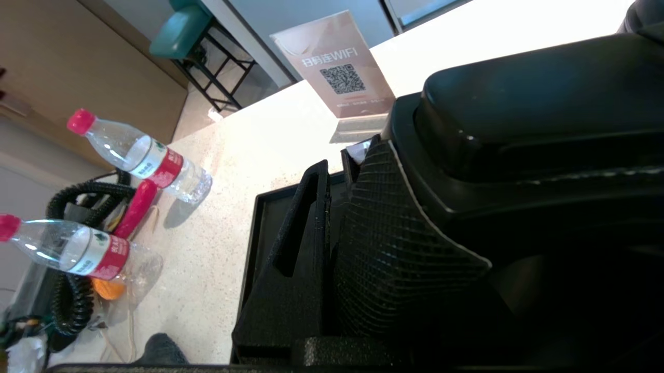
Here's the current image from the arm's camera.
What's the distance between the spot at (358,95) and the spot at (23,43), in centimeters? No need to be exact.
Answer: 229 cm
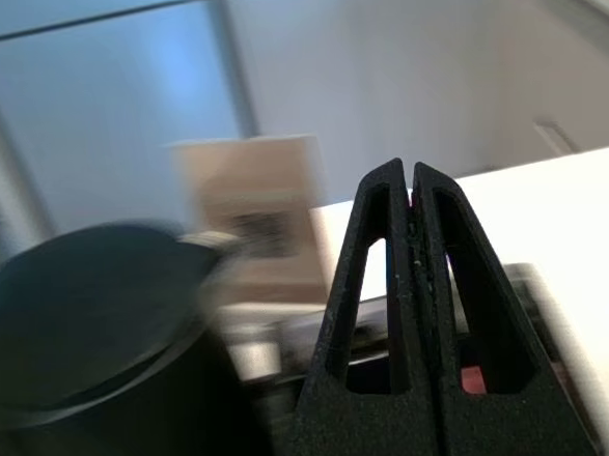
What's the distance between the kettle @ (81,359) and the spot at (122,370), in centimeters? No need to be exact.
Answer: 2 cm
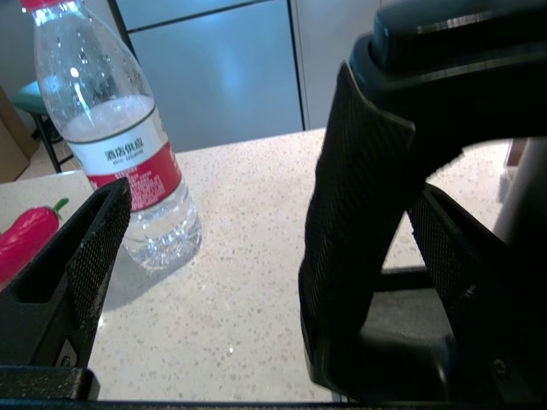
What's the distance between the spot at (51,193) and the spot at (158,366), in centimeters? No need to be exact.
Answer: 28 cm
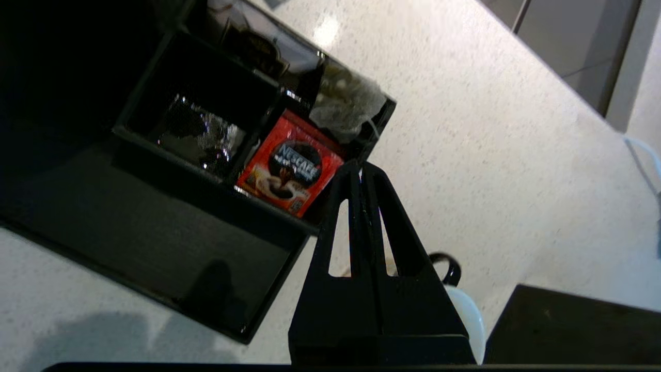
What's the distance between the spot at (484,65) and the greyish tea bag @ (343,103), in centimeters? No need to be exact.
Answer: 29 cm
